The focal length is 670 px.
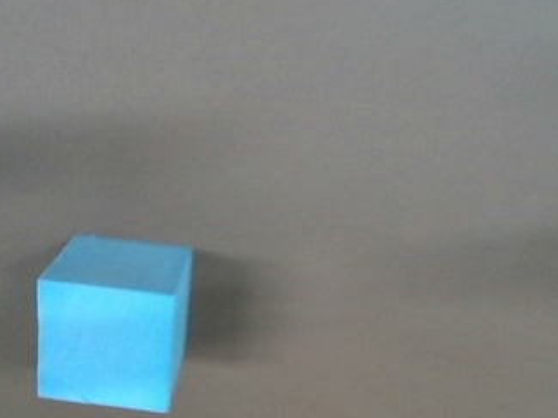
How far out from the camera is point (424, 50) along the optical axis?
0.31 meters

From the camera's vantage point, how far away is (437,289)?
0.34m

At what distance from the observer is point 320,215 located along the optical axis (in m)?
0.33

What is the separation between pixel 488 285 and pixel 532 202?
0.05 metres

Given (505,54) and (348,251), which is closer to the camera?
(505,54)

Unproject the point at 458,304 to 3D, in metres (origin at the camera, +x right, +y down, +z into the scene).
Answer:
(0.090, 0.048, 0.343)

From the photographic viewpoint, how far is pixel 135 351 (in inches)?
10.68

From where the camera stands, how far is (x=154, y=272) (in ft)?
0.95

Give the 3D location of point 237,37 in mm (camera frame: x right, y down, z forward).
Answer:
(-19, -78, 305)

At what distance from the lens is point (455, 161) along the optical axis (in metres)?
0.32

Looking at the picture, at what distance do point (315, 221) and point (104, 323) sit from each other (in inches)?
4.55

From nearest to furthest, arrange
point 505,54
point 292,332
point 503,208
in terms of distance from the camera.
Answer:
point 505,54, point 503,208, point 292,332

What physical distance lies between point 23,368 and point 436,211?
23.4cm

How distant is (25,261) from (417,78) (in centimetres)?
21.4

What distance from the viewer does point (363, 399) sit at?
36.0cm

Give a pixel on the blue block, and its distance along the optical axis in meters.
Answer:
(109, 334), 0.270 meters

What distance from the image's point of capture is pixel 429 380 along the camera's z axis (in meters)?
0.36

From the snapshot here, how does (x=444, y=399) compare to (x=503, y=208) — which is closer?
(x=503, y=208)
